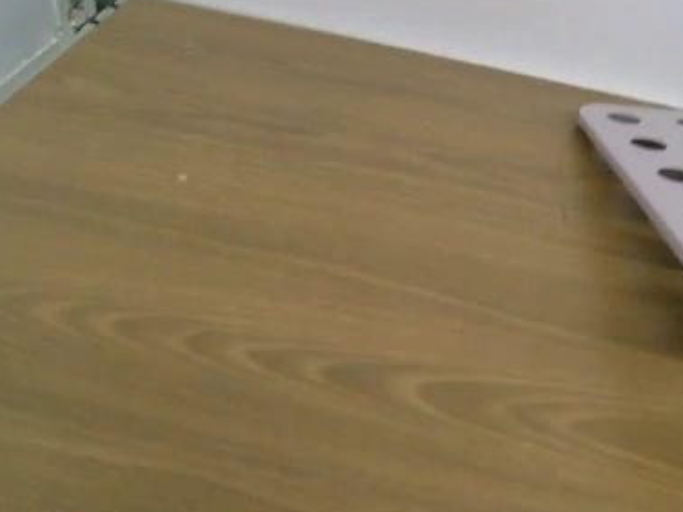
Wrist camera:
Compare the depth of the surface at x=396, y=86 and the surface at x=140, y=336; which is closer to the camera? surface at x=140, y=336
Which sits further from the lens, the surface at x=409, y=135 or the surface at x=576, y=438? surface at x=409, y=135
The surface at x=538, y=269 or the surface at x=371, y=146, farther from camera? surface at x=371, y=146
For the log: distance between the surface at x=140, y=336 and the surface at x=396, y=86? [cm] Leave out the unit. 24.6
The surface at x=153, y=224 is how far from the camera? [cm] Leave out the unit. 31.9
Please give distance of the surface at x=576, y=438 from the surface at x=371, y=146. [cm] Leave out the unit. 19.9
